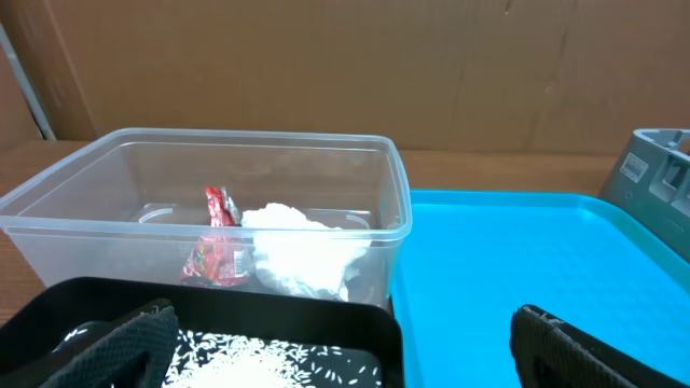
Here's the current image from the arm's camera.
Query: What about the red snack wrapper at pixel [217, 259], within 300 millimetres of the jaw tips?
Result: Yes
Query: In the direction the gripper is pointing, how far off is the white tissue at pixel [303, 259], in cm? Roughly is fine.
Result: 14
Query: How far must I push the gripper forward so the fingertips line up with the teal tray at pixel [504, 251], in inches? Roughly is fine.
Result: 10
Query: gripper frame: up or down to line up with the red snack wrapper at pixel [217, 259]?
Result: down
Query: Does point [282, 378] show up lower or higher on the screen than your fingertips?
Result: Lower
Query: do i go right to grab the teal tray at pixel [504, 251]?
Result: Yes
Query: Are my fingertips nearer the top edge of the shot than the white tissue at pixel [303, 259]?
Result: No
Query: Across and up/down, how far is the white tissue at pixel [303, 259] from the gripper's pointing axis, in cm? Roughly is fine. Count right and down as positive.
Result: -3, 8
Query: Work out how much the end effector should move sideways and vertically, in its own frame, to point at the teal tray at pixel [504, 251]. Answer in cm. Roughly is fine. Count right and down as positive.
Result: 17, 15
